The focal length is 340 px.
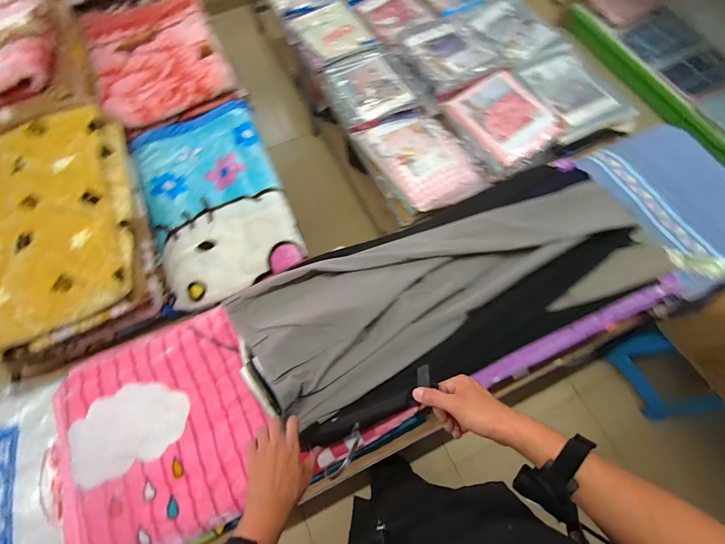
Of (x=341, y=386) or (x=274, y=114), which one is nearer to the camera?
(x=341, y=386)

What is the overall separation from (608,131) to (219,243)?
54.06 inches

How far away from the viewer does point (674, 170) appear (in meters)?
1.006

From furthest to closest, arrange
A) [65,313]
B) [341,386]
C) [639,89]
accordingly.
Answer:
1. [639,89]
2. [65,313]
3. [341,386]

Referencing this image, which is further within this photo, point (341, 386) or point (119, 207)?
point (119, 207)

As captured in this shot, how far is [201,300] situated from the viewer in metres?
1.023

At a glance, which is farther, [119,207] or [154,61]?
[154,61]

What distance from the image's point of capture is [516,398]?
1.449 meters

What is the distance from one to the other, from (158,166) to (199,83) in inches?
13.15

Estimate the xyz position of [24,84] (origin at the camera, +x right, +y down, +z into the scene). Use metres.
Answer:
(-0.971, -0.538, 0.984)

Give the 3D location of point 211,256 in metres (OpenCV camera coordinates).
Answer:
(-0.461, -0.048, 1.041)

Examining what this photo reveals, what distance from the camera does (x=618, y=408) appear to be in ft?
4.389

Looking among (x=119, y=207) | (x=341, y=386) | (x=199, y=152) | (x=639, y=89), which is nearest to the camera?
(x=341, y=386)

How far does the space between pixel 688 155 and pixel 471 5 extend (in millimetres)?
964

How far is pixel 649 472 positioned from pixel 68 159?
2.243 meters

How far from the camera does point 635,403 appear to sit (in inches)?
51.95

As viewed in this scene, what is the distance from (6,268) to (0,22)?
2.509ft

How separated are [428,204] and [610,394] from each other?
1058mm

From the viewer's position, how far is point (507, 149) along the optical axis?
43.01 inches

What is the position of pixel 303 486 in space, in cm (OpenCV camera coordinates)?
(-9.3, 33.7, 53.7)

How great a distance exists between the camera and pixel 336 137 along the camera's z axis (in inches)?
61.76

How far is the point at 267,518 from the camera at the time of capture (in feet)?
1.518

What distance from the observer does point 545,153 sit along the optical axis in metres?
1.115
